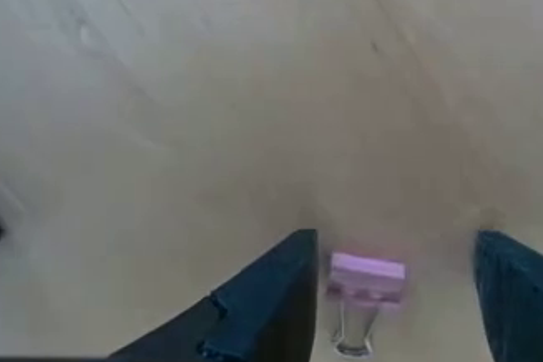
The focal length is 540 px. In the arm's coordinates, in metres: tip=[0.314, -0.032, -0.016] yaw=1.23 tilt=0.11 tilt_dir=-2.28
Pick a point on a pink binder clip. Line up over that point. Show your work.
Pink binder clip: pixel (361, 284)
Going straight down, the gripper lands at: (401, 255)
Error right in the image ≈ -0.008 m
Error up in the image ≈ -0.004 m
Image right, in the arm's axes = (cos(yaw), sin(yaw)) = (cos(1.23), sin(1.23)) = (0.334, 0.942)
Image up, in the arm's axes = (-sin(yaw), cos(yaw)) = (-0.942, 0.334)
Move = error right × image right + error up × image up = -0.008 × (0.334, 0.942) + (-0.004) × (-0.942, 0.334) = (0.001, -0.009) m
New position = tip + move = (0.314, -0.032) + (0.001, -0.009) = (0.315, -0.041) m
Length of the move = √(0.001² + (-0.009)²) = 0.009 m
Lined up to begin with (within 0.02 m)? 0.009 < 0.02, so yes
